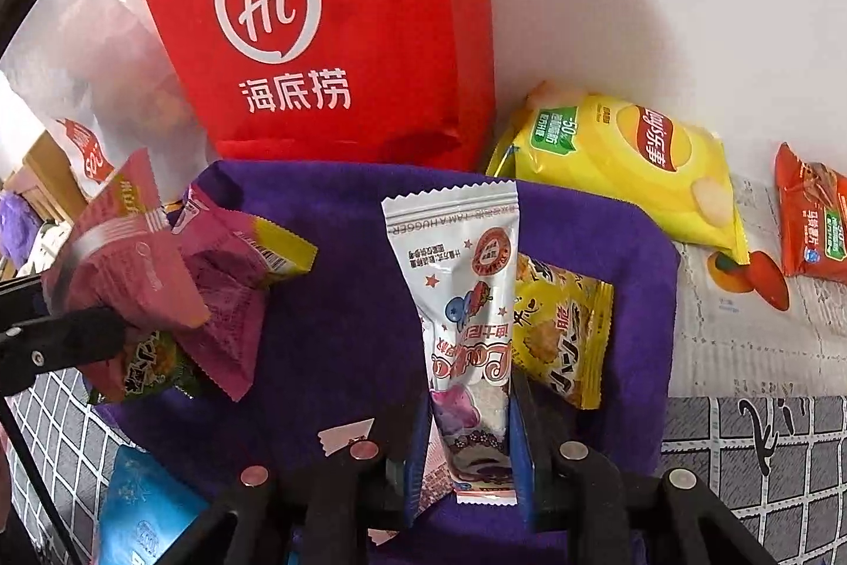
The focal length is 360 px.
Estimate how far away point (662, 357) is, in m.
0.144
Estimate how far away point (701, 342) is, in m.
0.177
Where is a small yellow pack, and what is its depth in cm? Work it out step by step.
Location: (562, 337)
Opposite edges: (552, 387), (568, 271)
Apparent size = √((568 - 552)² + (387 - 271)²) = 117 px
Actual size ≈ 5.2 cm
Depth = focal length · actual size / apparent size = 360 · 5.2 / 117 = 16.0 cm
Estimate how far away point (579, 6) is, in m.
0.193
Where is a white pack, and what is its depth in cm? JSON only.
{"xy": [462, 290], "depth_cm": 10.0}
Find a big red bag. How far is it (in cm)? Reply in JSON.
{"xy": [344, 37], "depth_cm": 14.7}
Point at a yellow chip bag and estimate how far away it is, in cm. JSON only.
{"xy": [626, 167], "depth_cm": 20.2}
